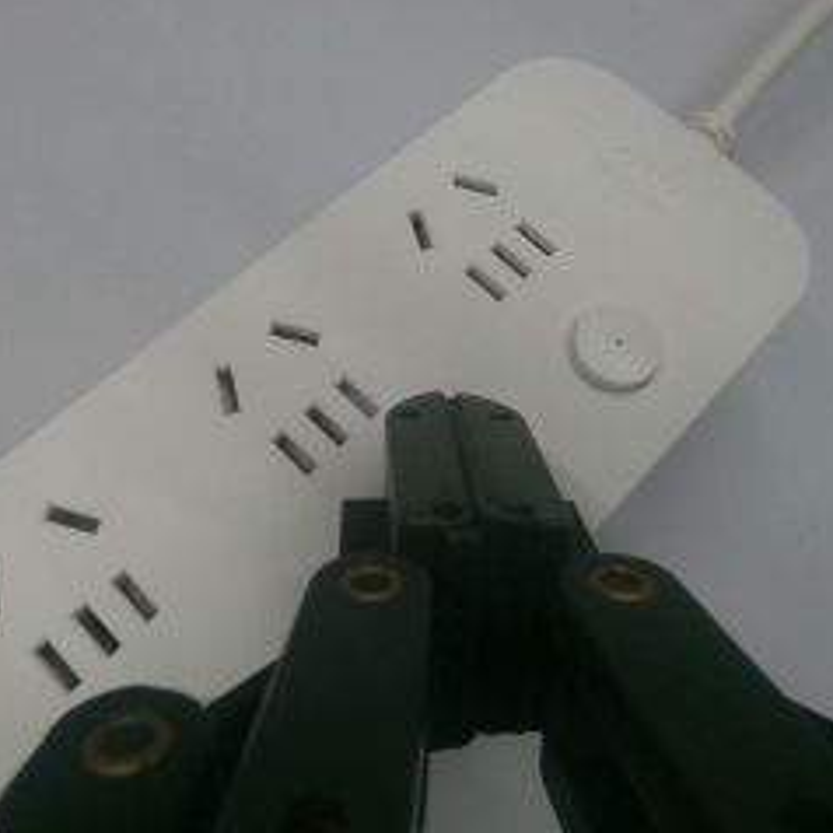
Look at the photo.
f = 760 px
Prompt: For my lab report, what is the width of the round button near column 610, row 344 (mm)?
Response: Side to side, the width of the round button near column 610, row 344 is about 14 mm.

